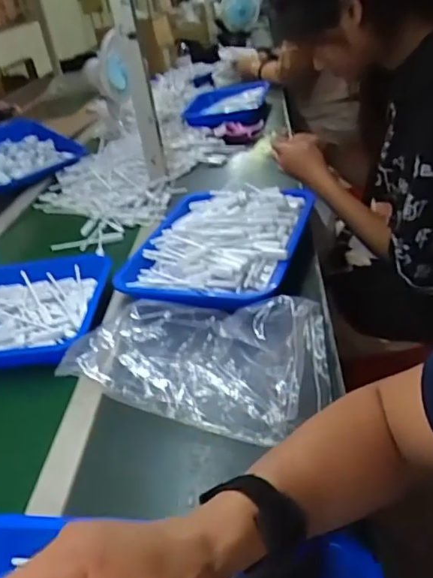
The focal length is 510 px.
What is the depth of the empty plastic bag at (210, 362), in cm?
64.8
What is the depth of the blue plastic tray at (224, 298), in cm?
88.8
